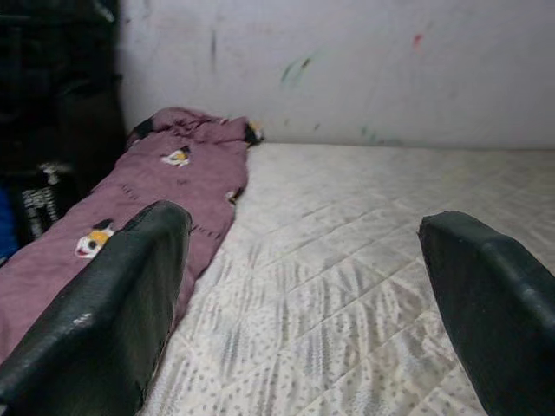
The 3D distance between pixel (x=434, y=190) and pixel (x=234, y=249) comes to 0.621 m.
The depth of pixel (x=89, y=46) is 1.030 m.
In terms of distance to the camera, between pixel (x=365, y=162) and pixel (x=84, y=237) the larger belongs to pixel (x=365, y=162).
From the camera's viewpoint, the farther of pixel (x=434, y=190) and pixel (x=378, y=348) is pixel (x=434, y=190).
